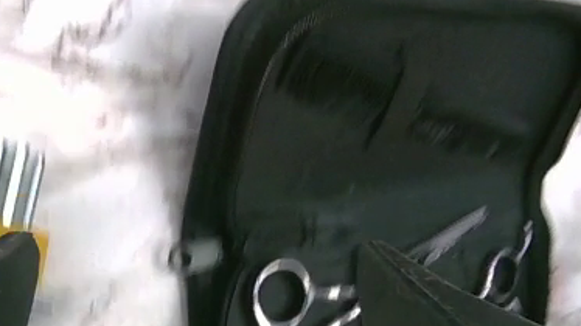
**Question:** I need the distance between the fingertips and the case located at 400,109. Tell me briefly.
**Answer:** Roughly 130 mm.

